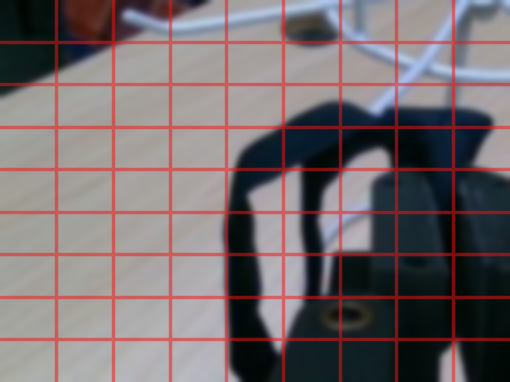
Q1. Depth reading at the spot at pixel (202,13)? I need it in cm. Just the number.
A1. 55.1

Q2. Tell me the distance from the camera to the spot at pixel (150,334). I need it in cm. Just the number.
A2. 35.7

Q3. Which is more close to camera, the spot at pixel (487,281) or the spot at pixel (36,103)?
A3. spot at pixel (487,281)

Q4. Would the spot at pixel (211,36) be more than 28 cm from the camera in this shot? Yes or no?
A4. yes

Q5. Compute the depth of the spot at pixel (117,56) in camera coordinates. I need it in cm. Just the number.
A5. 52.0

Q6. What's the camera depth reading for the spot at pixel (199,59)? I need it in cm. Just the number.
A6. 51.1

